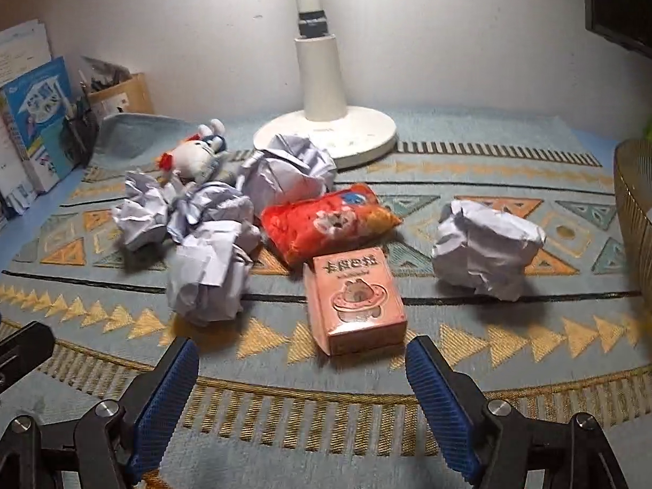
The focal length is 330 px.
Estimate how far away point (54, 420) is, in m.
0.144
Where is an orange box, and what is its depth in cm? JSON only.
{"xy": [356, 310], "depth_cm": 15.7}
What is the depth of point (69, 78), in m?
0.426
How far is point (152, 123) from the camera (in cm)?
41.8
